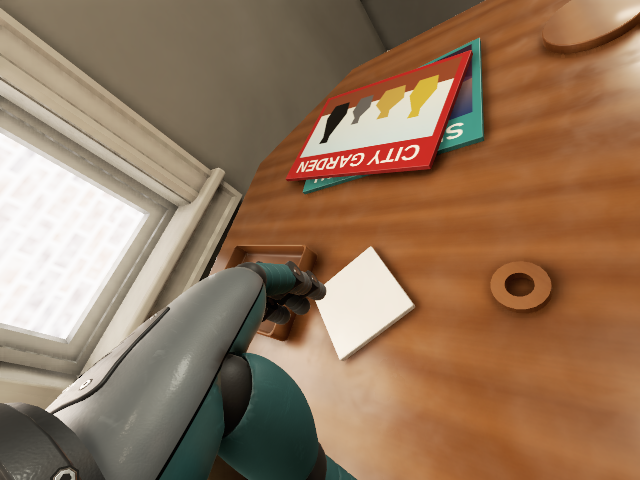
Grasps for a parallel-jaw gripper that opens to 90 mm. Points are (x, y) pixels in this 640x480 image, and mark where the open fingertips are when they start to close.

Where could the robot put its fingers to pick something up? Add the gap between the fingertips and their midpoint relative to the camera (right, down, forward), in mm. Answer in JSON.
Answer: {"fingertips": [[481, 298], [564, 276]], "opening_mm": 65, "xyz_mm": [173, 42, 266]}

